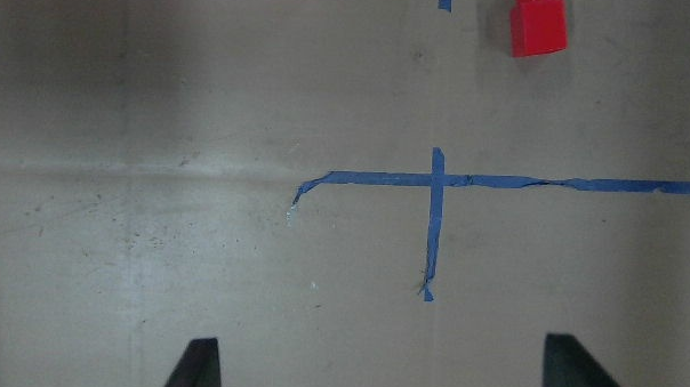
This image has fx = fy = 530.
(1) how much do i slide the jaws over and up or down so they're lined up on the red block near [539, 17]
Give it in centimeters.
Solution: Aligning the claw with the red block near [539, 17] in the gripper's own frame takes 13.3 centimeters to the right and 13.8 centimeters up.
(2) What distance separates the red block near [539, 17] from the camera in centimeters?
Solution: From where the picture was taken, the red block near [539, 17] is about 38.5 centimeters away.
